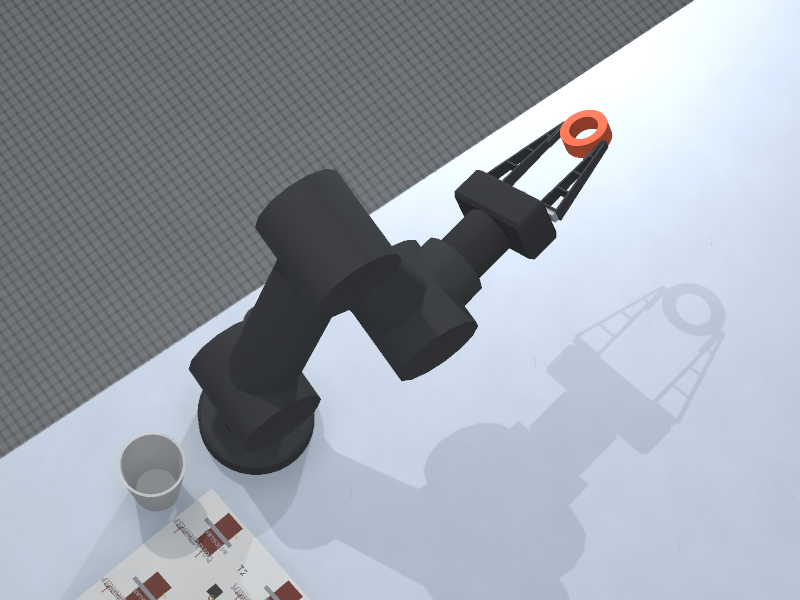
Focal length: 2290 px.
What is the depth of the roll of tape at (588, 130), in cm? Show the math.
Physical size ≈ 5.2 cm
Opposite edges: (563, 143), (606, 121)
Size in pixels = √((606 - 563)² + (143 - 121)²) = 48 px
Distance from the camera = focal length × physical size / size in pixels = 2290 × 5.2 / 48 = 248.1 cm
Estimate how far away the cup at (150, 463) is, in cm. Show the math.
Physical size ≈ 7.9 cm
Opposite edges: (132, 439), (176, 497)
Size in pixels = √((176 - 132)² + (497 - 439)²) = 73 px
Distance from the camera = focal length × physical size / size in pixels = 2290 × 7.9 / 73 = 247.8 cm
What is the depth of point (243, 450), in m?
2.524
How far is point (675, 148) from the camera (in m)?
2.719
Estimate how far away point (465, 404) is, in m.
2.591
